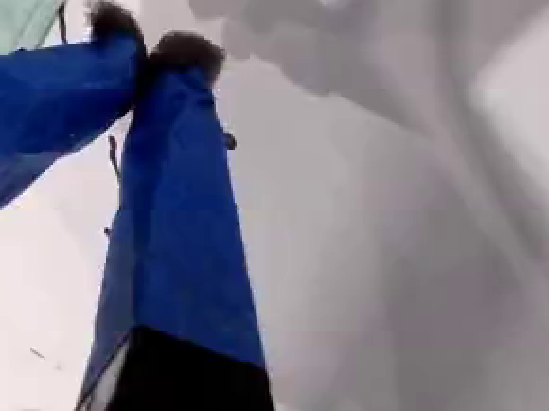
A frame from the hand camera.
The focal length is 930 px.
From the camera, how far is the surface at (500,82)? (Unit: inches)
Maybe 7.2 in.

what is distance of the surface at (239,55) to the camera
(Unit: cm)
Estimated at 21.4 cm.

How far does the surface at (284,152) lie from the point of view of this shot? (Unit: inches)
The surface at (284,152) sits about 8.4 in away.

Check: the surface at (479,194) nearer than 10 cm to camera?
No.

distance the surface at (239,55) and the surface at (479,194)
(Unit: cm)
About 6.2 cm apart.

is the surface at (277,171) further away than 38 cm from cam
No.

